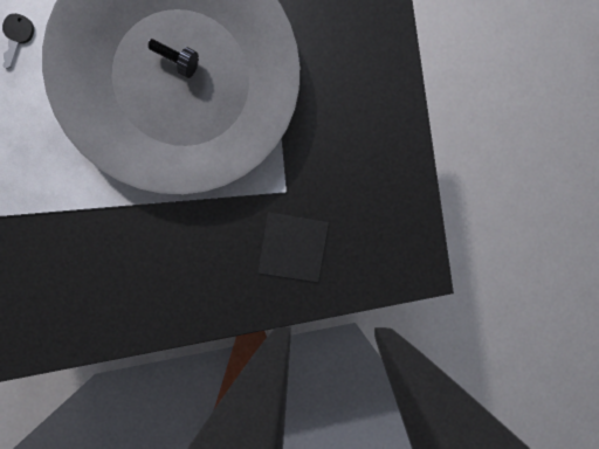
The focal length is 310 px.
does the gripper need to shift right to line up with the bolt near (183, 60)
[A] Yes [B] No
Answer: [B]
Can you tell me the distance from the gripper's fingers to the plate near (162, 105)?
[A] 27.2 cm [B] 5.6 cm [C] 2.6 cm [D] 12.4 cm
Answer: [A]
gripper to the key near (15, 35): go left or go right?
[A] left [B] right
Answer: [A]
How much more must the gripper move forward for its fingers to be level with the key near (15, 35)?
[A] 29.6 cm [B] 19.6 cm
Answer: [B]
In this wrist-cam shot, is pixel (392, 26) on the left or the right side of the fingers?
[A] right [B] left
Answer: [A]
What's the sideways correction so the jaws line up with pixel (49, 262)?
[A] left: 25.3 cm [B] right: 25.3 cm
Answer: [A]
